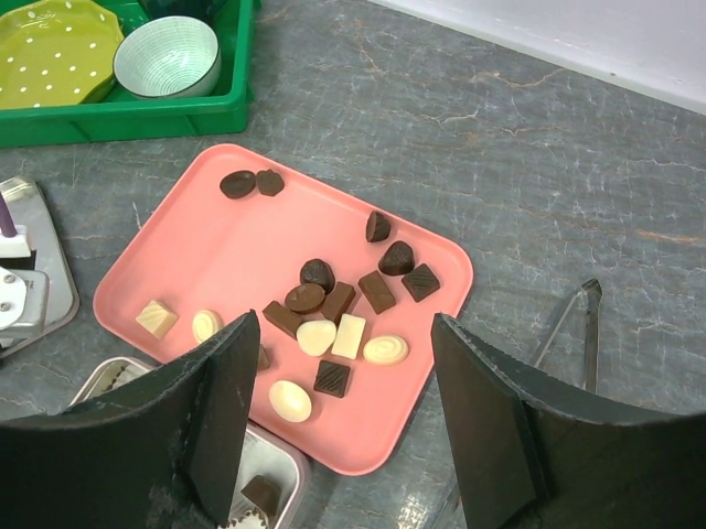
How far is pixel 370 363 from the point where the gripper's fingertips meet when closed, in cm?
23.2

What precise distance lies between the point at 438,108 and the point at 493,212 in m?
0.137

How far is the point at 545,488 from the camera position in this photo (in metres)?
0.066

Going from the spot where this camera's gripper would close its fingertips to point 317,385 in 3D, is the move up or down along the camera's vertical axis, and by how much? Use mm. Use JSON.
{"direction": "down", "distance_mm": 78}

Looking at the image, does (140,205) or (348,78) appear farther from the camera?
(348,78)

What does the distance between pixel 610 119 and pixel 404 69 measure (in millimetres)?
229

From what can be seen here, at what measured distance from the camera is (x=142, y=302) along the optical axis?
0.405 meters

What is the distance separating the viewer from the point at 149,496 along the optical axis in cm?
6.8

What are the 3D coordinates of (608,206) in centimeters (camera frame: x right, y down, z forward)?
(25.1, -5.7, 41.7)

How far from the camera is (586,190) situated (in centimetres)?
42.4

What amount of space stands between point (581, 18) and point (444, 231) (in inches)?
11.23

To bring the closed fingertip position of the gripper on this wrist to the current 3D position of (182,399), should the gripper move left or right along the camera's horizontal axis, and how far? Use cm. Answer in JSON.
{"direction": "left", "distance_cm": 3.0}

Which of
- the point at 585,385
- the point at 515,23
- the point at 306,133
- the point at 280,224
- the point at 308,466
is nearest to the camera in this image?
the point at 308,466

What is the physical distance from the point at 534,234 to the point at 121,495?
1.349ft

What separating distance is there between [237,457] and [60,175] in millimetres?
478

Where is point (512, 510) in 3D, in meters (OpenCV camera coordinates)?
(0.030, 0.045, 0.079)

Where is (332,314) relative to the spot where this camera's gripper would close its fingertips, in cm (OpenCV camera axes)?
(-1.4, 2.2, 22.3)

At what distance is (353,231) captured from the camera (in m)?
0.419

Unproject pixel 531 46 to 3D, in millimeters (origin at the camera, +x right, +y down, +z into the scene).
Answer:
(209, -254, 496)

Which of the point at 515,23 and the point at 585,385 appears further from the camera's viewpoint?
the point at 515,23

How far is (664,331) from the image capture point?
14.55 inches

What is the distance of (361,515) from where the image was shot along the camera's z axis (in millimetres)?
333

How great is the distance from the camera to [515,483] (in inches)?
3.05

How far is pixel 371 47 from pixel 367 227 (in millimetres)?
244

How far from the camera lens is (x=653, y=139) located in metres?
0.442

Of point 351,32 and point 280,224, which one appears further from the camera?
point 351,32

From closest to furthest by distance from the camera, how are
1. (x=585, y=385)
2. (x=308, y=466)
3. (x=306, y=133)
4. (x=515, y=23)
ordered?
(x=308, y=466), (x=585, y=385), (x=306, y=133), (x=515, y=23)
